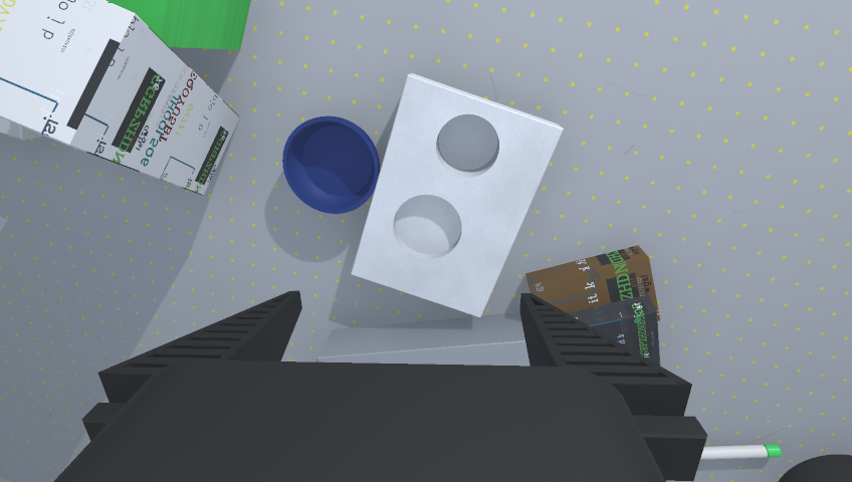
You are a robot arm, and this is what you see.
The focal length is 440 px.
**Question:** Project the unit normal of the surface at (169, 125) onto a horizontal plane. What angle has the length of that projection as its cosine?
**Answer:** 0°.

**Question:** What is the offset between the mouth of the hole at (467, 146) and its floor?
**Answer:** 18 millimeters.

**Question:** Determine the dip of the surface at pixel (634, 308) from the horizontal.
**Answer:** 73°.

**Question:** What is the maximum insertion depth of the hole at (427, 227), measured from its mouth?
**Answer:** 7 millimeters.

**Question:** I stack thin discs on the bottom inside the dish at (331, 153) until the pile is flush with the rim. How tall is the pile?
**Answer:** 13 millimeters.

